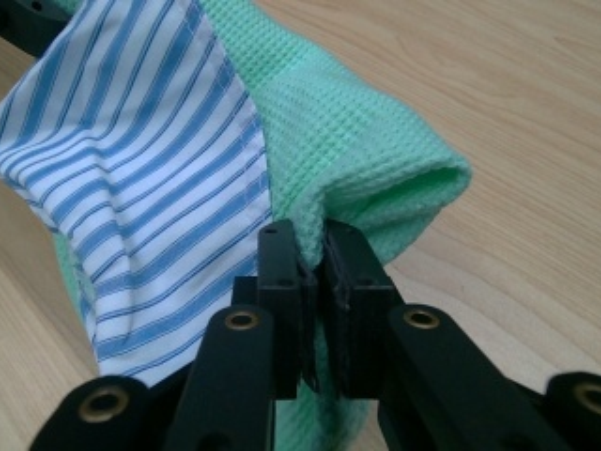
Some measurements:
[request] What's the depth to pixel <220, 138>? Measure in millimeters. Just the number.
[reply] 137
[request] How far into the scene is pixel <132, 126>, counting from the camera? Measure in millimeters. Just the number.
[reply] 147
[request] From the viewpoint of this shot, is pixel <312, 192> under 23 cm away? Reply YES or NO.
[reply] YES
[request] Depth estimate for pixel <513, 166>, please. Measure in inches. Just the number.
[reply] 8.0
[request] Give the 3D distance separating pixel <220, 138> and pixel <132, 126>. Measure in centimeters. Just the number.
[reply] 3.7
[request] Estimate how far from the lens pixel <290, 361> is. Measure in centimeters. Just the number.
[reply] 7.5
